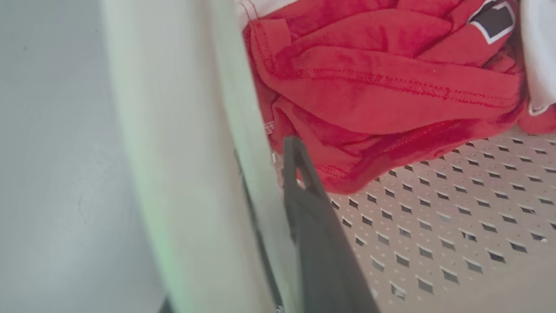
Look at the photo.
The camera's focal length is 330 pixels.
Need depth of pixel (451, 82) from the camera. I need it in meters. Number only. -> 0.177
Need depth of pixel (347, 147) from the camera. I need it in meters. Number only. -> 0.205
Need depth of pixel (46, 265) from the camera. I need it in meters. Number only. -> 0.247
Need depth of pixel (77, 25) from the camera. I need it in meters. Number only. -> 0.395
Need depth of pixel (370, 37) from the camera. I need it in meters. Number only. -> 0.188
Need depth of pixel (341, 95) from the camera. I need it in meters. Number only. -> 0.187
